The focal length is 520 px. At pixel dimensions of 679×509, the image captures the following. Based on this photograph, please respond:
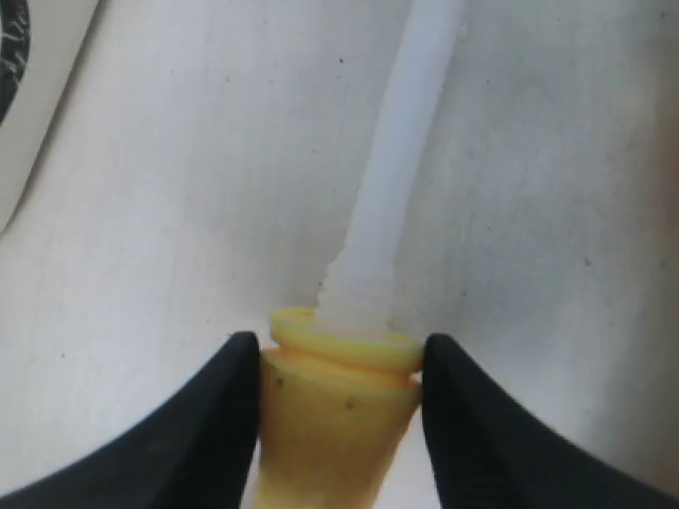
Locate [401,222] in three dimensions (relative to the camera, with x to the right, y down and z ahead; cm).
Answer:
(1.8, -0.2, 14.6)

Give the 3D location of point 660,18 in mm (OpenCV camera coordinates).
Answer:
(90, -59, 147)

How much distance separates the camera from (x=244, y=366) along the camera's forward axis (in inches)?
3.87

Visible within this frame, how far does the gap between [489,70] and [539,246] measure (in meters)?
0.05

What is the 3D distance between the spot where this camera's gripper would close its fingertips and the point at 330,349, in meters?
0.02

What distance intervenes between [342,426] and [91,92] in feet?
0.44

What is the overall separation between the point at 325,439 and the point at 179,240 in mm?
81

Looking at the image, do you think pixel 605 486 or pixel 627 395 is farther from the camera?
pixel 627 395

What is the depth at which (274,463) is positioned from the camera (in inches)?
3.99

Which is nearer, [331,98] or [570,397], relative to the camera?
[570,397]

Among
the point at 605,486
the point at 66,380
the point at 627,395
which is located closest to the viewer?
the point at 605,486

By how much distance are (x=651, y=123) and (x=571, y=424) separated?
0.268 ft

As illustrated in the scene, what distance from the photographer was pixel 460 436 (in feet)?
0.28

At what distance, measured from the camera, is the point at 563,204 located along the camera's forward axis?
14.0 cm

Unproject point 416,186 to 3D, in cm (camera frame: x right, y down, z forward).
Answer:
(2.2, -1.3, 14.7)

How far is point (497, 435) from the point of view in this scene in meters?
0.08

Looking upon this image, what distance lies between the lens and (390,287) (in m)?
0.14

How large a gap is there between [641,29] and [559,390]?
0.10 metres

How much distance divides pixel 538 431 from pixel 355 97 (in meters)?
0.11

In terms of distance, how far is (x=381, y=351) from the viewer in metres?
0.10

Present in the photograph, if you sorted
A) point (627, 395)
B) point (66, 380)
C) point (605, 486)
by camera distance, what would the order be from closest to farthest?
point (605, 486), point (627, 395), point (66, 380)

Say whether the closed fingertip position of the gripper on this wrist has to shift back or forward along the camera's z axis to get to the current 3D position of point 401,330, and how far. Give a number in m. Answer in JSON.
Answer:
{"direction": "forward", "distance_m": 0.020}

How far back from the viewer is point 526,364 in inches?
5.26

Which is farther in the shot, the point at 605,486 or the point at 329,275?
the point at 329,275

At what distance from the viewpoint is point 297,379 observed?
0.10 metres

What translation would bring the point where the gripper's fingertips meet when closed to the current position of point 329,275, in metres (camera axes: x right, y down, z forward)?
(-0.004, -0.019, 0.026)

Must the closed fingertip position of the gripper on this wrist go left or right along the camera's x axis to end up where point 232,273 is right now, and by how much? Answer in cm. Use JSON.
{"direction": "left", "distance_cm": 3.2}
